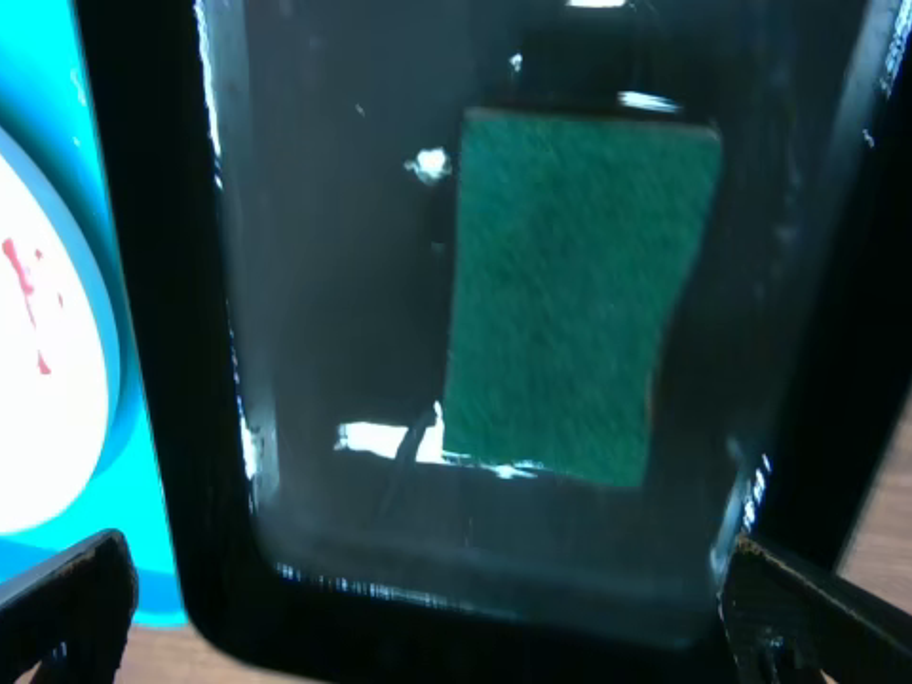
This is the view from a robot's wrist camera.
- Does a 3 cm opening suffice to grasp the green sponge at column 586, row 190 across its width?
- no
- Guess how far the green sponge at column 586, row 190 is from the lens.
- approximately 13.8 cm
